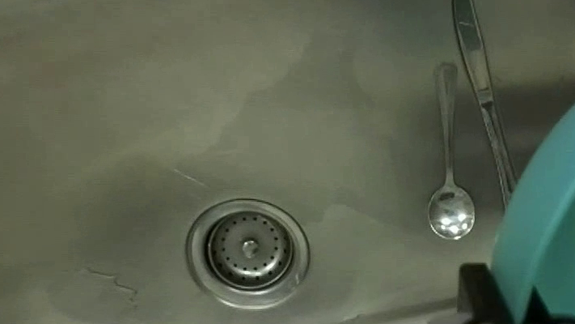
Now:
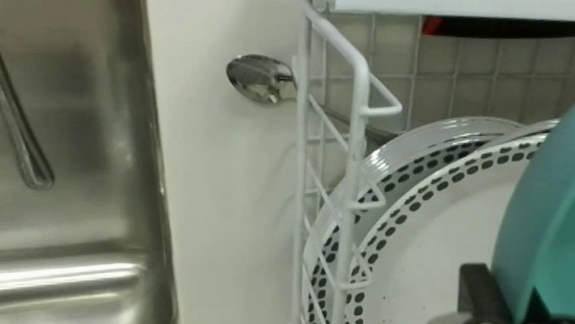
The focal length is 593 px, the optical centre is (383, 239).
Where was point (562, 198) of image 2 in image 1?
moved
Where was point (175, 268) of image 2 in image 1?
out of view
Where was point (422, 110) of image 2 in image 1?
out of view
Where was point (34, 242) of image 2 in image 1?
hidden
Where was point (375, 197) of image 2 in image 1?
out of view
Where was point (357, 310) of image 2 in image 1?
out of view
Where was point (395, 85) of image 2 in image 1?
out of view
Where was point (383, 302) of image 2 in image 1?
out of view
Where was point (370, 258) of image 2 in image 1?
out of view
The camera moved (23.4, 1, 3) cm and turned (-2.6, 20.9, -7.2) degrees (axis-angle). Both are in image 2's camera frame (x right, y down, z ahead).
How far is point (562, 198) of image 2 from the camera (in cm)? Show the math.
Match in image 1: it moved, so can't triangulate
Depth by eye ≈ 13.7 cm
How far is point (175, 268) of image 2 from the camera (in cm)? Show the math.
Match in image 1: out of view, so can't triangulate
Depth by eye ≈ 47.1 cm
